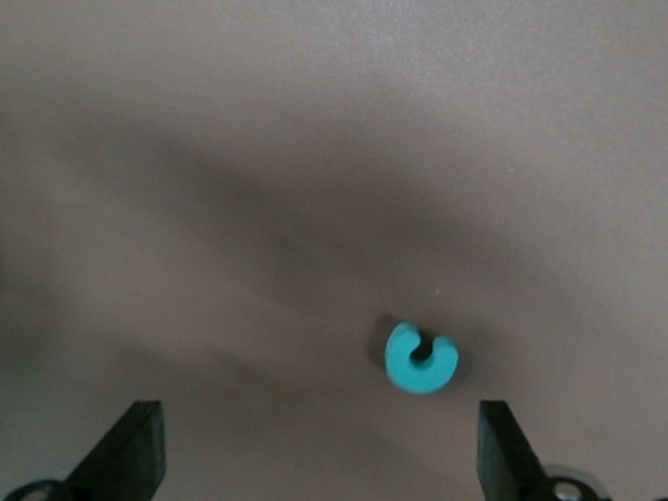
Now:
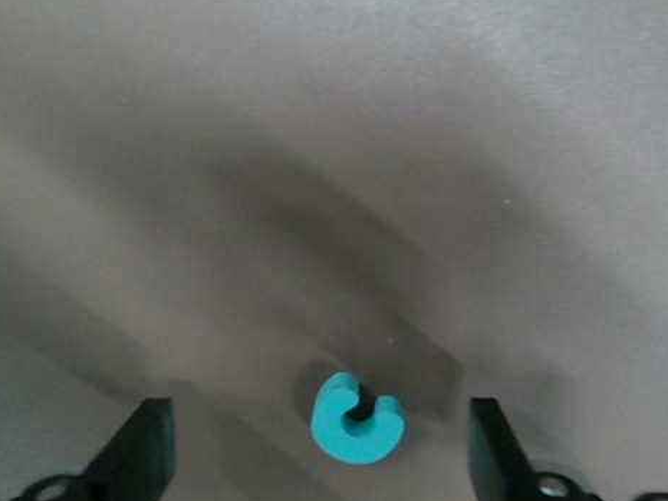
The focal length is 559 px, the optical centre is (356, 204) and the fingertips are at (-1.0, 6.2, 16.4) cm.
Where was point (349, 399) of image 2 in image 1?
[412, 343]
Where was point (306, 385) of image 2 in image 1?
[378, 335]
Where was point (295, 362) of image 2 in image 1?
[365, 317]
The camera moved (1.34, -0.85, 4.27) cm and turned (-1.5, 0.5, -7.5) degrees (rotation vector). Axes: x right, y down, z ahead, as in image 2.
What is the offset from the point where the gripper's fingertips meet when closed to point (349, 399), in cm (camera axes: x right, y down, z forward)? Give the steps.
Match in image 1: (412, 343)
Lens distortion: small
Corrected for the turn = (412, 343) rotated by (1.5, -0.5, 7.5) degrees = (389, 333)
Shift in y = 333 − 399 = -66 px
Pixels from centre = 333 − 204 = 129 px
Depth = (focal length × move down − pixels from centre × move ahead) ÷ shift = (559 × (-0.85) − 129 × 4.27) ÷ (-66) = (-475.15 − 550.83) ÷ (-66) = -1025.98 ÷ (-66) = 15.5 cm
Right of the camera = (x − centre x) × depth ÷ focal length = (349 − 356) × 15.5 ÷ 559 = -0.2 cm
Down from the camera = (y − centre y) × depth ÷ focal length = (399 − 204) × 15.5 ÷ 559 = 5.4 cm
Offset = (right, down, depth) − fingertips = (-0.2, 5.4, 15.5) − (-1.0, 6.2, 16.4) = (0.8, -0.8, -0.9) cm
Would closing now pinch that exact spot? yes
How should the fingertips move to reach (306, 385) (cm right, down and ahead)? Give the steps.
Match in image 1: (378, 335)
Lens distortion: small
Corrected for the turn = (378, 335) rotated by (1.5, -0.5, 7.5) degrees = (357, 321)
Shift in y = 321 − 385 = -64 px
Pixels from centre = 321 − 204 = 117 px
Depth = (focal length × move down − pixels from centre × move ahead) ÷ shift = (559 × (-0.85) − 117 × 4.27) ÷ (-64) = (-475.15 − 499.59) ÷ (-64) = -974.74 ÷ (-64) = 15.2 cm
Right of the camera = (x − centre x) × depth ÷ focal length = (306 − 356) × 15.2 ÷ 559 = -1.4 cm
Down from the camera = (y − centre y) × depth ÷ focal length = (385 − 204) × 15.2 ÷ 559 = 4.9 cm
Offset = (right, down, depth) − fingertips = (-1.4, 4.9, 15.2) − (-1.0, 6.2, 16.4) = (-0.4, -1.3, -1.2) cm
Would closing now pinch that exact spot? maybe
